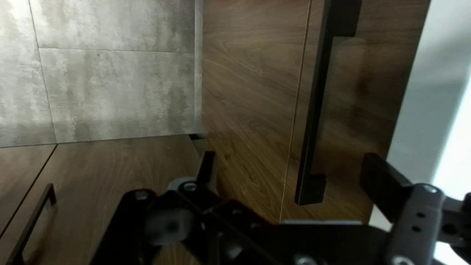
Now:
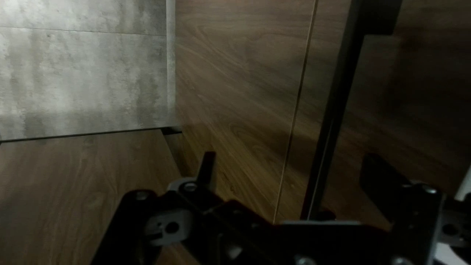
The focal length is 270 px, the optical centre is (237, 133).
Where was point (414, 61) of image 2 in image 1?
[368, 53]
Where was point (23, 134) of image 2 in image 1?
[74, 138]
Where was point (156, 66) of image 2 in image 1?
[185, 79]
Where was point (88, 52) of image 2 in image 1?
[129, 68]
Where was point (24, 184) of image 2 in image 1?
[78, 174]
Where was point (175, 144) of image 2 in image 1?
[201, 147]
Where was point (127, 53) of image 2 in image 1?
[161, 69]
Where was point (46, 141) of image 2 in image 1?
[93, 143]
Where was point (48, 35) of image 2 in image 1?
[98, 54]
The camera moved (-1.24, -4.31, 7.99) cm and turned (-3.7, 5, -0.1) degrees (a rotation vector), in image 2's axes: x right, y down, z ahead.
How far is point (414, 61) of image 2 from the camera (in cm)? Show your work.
Same point in image 1: (368, 53)
Lens distortion: small
With the camera's turn undone = (368, 53) rotated by (3.7, -5, 0.1) degrees = (343, 37)
Disparity in x = 343 - 414 = -71 px
Pixels from centre = 343 - 237 = 106 px
Depth = (focal length * move right - pixels from centre * move ahead) / disparity = (270 * (-1.24) - 106 * 7.99) / (-71) = (-334.8 - 846.94) / (-71) = -1181.74 / (-71) = 16.6 cm
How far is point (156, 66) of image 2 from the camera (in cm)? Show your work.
Same point in image 1: (185, 79)
Lens distortion: small
With the camera's turn undone = (185, 79) rotated by (3.7, -5, 0.1) degrees = (159, 59)
Disparity in y = 59 - 66 = -7 px, too small to triangulate
Depth by eye ≈ 84.5 cm
